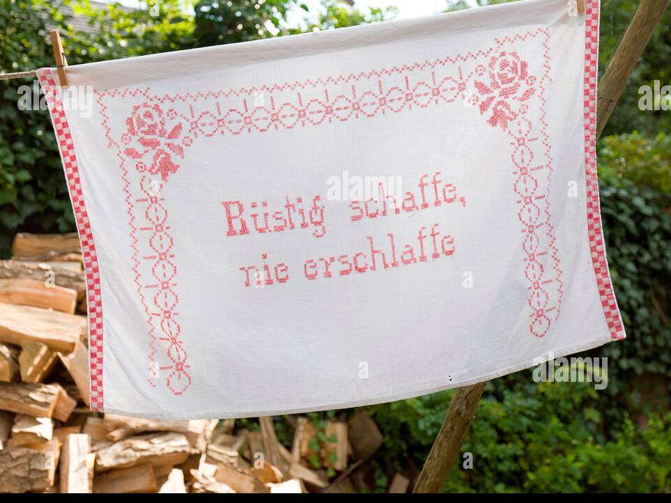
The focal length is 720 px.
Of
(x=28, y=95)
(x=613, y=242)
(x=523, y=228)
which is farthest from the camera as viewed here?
(x=613, y=242)

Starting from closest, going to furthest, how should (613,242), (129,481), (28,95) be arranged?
(129,481)
(28,95)
(613,242)

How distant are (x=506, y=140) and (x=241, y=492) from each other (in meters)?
2.48

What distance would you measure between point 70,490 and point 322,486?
5.42ft

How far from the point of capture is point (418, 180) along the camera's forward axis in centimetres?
205

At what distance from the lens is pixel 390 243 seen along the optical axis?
80.4 inches

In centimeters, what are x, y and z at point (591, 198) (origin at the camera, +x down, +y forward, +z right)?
(-15, 202, 73)

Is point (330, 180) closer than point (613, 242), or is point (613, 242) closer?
point (330, 180)

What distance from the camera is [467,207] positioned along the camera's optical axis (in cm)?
205

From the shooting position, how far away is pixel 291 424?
4.57 m

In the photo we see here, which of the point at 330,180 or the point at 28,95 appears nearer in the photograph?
the point at 330,180

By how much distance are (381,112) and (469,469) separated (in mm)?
3090

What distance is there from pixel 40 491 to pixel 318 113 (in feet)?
6.83

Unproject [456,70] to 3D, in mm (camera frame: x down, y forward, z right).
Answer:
(-522, 2040, 348)

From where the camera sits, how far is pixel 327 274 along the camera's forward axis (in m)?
2.05

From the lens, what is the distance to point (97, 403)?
209 centimetres

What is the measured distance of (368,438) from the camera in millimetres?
4637

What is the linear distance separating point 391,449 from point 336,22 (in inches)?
130

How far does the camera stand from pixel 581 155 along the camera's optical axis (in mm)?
2022

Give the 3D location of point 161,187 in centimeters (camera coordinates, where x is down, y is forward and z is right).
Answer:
(-19, 209, -50)

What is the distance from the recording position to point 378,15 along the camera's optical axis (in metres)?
6.82

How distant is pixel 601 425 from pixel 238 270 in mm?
3701
